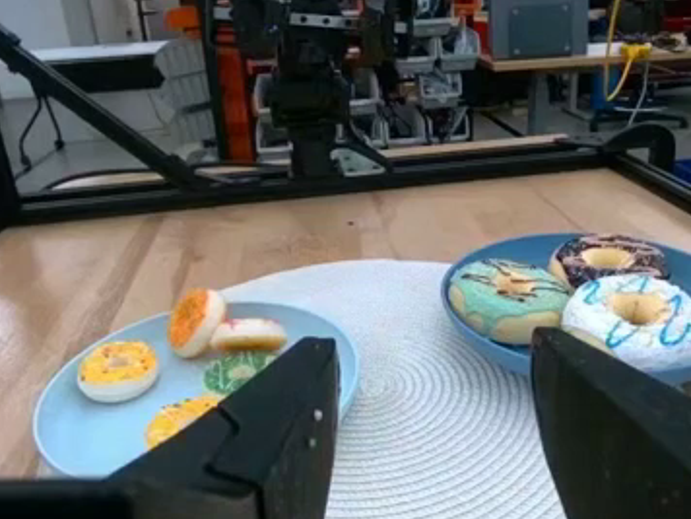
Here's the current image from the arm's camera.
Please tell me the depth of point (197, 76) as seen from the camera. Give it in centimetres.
Depth: 268.7 centimetres.
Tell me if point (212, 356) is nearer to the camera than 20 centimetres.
no
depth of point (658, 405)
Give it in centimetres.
Maybe 7.3 centimetres.
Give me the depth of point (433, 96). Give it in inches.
Maybe 90.6 inches.
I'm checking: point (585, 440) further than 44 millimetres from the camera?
yes
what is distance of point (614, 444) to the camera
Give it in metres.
Around 0.075 metres.
